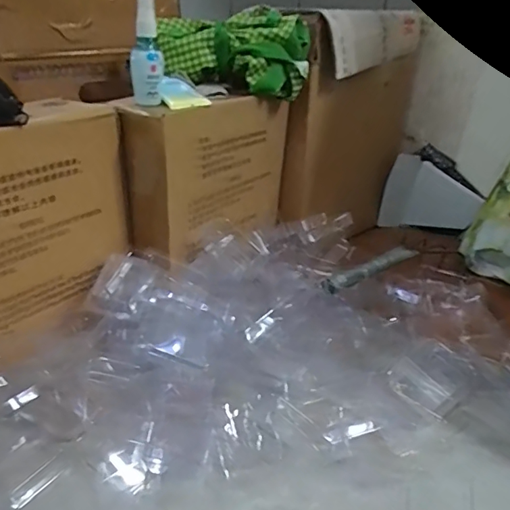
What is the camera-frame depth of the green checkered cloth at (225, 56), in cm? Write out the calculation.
Opposite edges: (156, 35), (308, 58)
Actual size across the line of sight ≈ 21.4 cm
Size in pixels = √((308 − 156)² + (58 − 35)²) = 154 px
Focal length ≈ 480 px
Depth = focal length × actual size ÷ size in pixels = 480 × 21.4 ÷ 154 = 66.7 cm
